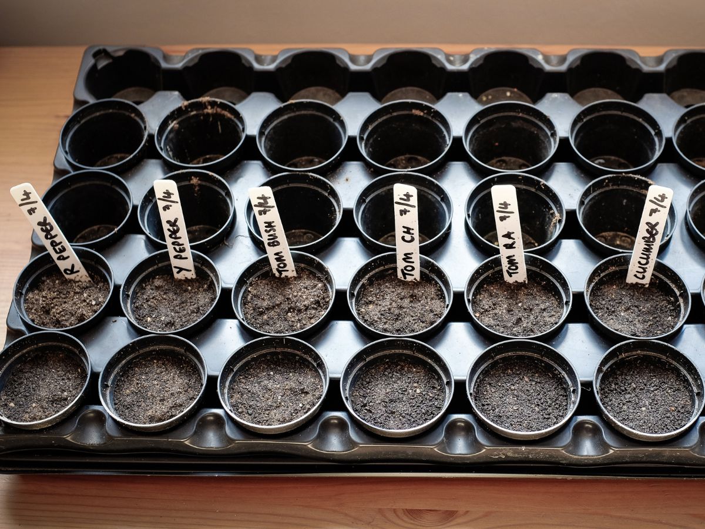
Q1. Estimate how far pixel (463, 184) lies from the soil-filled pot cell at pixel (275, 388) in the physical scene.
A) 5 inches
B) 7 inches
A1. B

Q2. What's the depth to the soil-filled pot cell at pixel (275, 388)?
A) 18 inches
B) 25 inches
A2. B

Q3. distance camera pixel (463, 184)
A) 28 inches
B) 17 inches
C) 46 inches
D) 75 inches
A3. A

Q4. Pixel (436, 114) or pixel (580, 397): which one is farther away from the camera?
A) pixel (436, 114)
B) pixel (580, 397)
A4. A

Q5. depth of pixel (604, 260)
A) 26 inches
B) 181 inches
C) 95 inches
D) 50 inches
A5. A

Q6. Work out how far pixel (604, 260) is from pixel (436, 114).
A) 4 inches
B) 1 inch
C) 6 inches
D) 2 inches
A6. C

